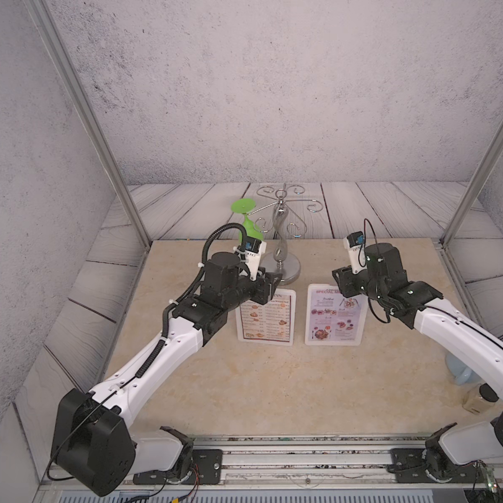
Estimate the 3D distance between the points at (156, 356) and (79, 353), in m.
0.525
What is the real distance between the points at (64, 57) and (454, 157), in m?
1.124
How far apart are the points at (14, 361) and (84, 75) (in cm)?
71.5
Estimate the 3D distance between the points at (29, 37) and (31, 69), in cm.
7.2
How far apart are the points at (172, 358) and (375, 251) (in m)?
0.415
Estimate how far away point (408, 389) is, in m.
0.870
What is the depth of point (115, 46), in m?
0.779
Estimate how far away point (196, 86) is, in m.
0.851
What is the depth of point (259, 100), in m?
0.879
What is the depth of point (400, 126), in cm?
93.5
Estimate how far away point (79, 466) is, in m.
0.419
